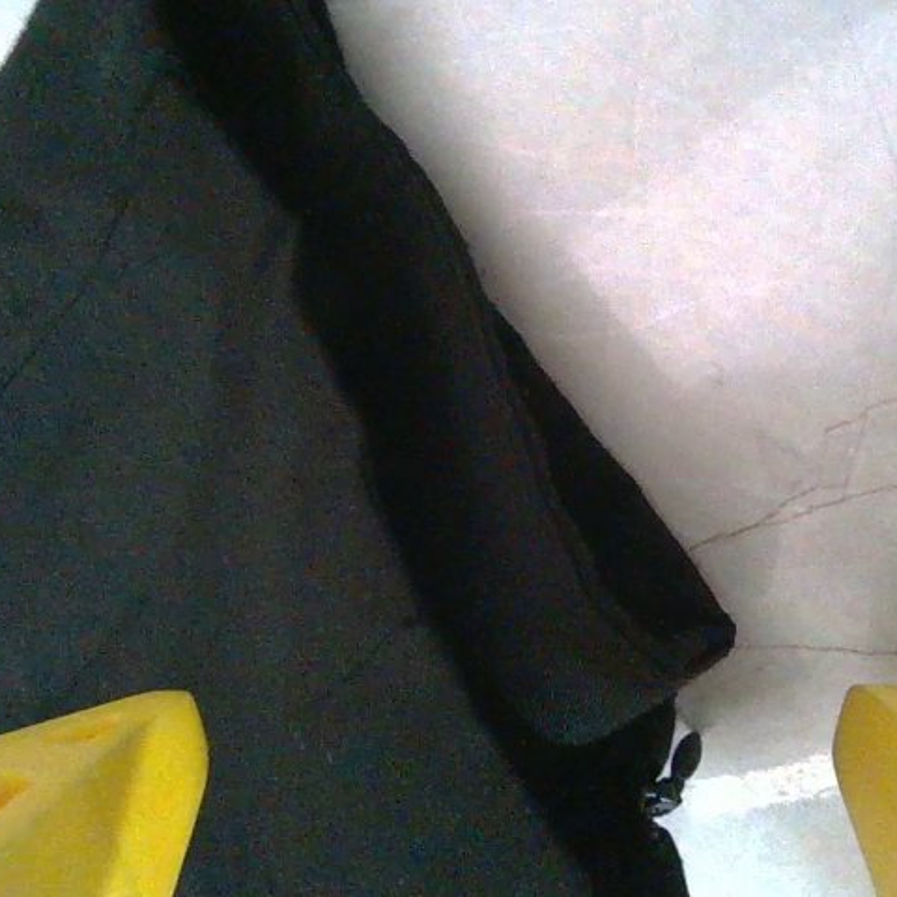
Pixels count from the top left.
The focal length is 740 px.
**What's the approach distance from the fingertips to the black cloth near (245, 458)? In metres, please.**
Something like 0.055 m.

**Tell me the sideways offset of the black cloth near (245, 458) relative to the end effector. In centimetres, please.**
Approximately 5.1 cm to the left.

